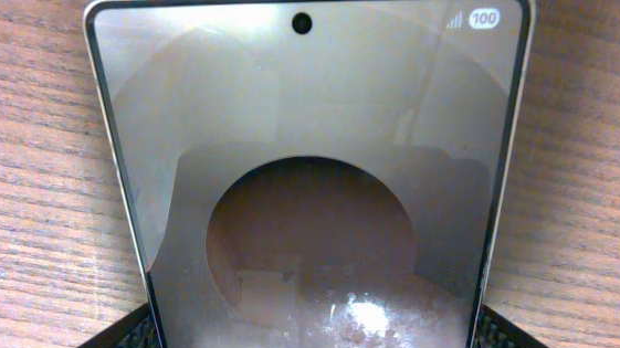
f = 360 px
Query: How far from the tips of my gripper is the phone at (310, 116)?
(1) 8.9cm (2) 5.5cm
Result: (2) 5.5cm
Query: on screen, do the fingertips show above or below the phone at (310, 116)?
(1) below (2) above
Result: (1) below
